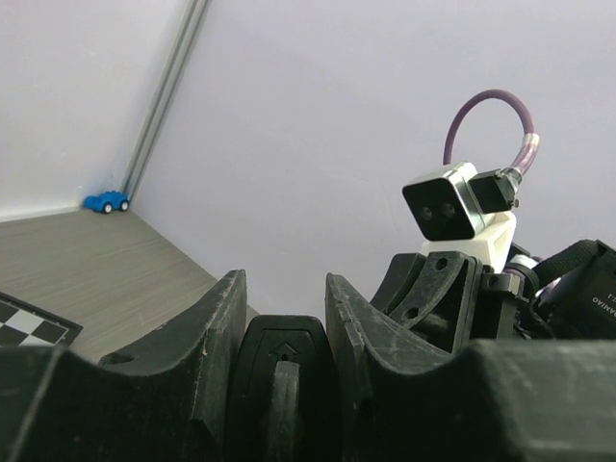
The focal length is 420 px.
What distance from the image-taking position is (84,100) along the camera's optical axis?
773 mm

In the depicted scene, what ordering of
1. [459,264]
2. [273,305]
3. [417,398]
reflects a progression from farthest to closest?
[273,305] > [459,264] > [417,398]

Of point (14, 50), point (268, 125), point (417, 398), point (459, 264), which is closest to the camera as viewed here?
point (417, 398)

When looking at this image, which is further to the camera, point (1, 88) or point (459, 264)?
point (1, 88)

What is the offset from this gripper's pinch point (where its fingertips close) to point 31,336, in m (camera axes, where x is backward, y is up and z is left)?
(-0.396, -0.124, 0.367)

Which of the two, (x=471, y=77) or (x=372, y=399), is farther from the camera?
(x=471, y=77)

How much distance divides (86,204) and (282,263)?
46.2cm

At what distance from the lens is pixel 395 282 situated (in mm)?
236

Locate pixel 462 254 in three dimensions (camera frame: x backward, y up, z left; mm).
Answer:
(-211, -12, -77)

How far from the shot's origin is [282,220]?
2.867 ft

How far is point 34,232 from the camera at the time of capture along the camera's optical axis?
74.9cm

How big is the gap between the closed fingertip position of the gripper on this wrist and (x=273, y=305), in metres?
0.778

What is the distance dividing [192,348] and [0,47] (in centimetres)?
74.1

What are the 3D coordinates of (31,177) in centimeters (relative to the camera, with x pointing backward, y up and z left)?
(-76.4, 10.2, 52.6)

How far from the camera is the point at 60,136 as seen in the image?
77.0 cm

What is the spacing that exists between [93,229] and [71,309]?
0.836 ft

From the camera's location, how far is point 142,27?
0.795 metres

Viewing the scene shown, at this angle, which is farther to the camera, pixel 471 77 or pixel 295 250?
pixel 295 250

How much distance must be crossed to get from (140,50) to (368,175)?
0.520 meters

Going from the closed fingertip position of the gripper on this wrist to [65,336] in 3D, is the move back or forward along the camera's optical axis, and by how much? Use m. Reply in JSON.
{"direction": "forward", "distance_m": 0.424}

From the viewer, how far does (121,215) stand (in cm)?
95.5

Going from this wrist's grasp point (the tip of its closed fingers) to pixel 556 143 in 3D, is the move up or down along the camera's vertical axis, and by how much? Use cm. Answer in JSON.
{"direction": "up", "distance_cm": 15.7}

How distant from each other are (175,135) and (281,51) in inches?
12.25

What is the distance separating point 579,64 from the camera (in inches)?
25.36

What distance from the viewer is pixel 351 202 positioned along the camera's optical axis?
0.812 meters

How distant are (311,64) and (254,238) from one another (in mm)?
372

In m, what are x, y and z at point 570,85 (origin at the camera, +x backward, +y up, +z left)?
(-0.653, 0.225, -0.404)
